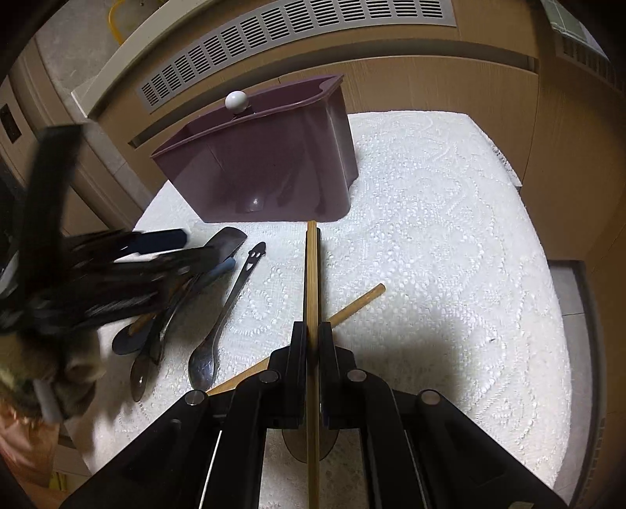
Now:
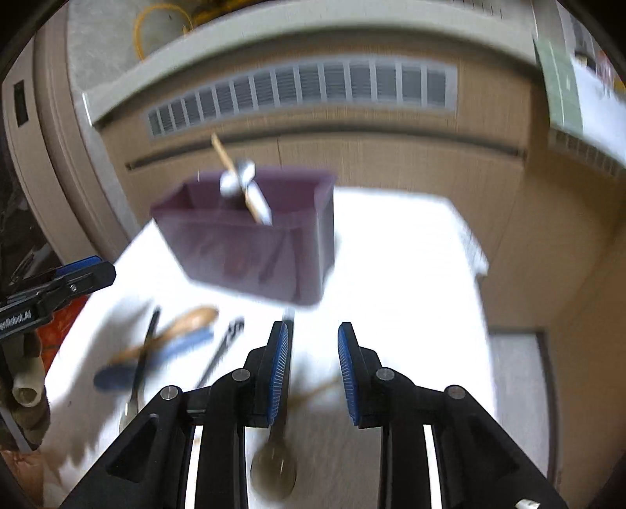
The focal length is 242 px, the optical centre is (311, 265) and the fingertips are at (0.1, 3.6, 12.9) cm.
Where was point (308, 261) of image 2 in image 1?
[329, 167]
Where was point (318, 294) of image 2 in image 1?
[345, 202]
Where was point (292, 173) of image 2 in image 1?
[294, 84]
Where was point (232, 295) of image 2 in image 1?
[251, 227]
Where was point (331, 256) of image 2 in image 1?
[354, 169]
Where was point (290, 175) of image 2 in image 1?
[293, 85]
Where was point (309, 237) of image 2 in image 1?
[324, 138]
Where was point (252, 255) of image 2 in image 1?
[267, 181]
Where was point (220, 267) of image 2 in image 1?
[235, 203]
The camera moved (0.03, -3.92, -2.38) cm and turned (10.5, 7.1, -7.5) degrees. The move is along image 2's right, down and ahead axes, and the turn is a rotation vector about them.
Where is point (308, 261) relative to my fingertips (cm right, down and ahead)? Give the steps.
Same point in image 1: (329, 167)
Lens distortion: too large to triangulate
Depth ≈ 19.5 cm
Right of the camera = (x - centre x) × depth / focal length = (308 - 311) × 19.5 / 242 = -0.2 cm
Down from the camera = (y - centre y) × depth / focal length = (261 - 265) × 19.5 / 242 = -0.3 cm
Offset = (right, down, depth) - fingertips = (-0.2, -0.3, 19.5) - (0.1, 3.6, 12.9) = (-0.3, -3.9, 6.6) cm
Between the fingers? no
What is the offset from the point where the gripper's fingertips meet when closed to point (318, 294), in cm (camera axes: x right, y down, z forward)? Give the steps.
Same point in image 1: (345, 202)
Lens distortion: small
With the camera's turn undone = (345, 202) rotated by (-10.5, -7.1, 7.5) degrees = (319, 251)
Parallax in y = 251 - 294 = -43 px
Pixels from centre = 251 - 265 = -14 px
Depth = (focal length × move down - pixels from centre × move ahead) / parallax = (242 × (-3.92) - (-14) × (-2.38)) / (-43) = (-948.64 - 33.32) / (-43) = -981.96 / (-43) = 22.8 cm
Right of the camera = (x - centre x) × depth / focal length = (318 - 311) × 22.8 / 242 = 0.7 cm
Down from the camera = (y - centre y) × depth / focal length = (294 - 265) × 22.8 / 242 = 2.7 cm
Offset = (right, down, depth) - fingertips = (0.7, 2.7, 22.8) - (0.1, 3.6, 12.9) = (0.6, -0.9, 9.9) cm
Between the fingers? no
